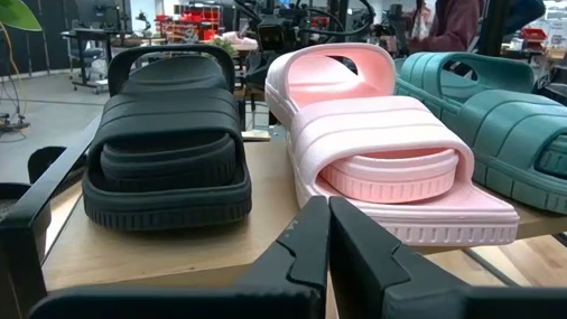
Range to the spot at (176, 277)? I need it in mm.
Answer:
I'd estimate 166 millimetres.
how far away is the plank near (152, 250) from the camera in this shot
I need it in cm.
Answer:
Roughly 18.3 centimetres from the viewpoint.
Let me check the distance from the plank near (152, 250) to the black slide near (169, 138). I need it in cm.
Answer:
Approximately 6.2 centimetres.
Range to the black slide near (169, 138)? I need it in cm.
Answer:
20.8 centimetres or so.
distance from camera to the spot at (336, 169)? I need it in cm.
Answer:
About 19.9 centimetres from the camera.
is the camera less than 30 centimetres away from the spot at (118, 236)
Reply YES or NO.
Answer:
YES
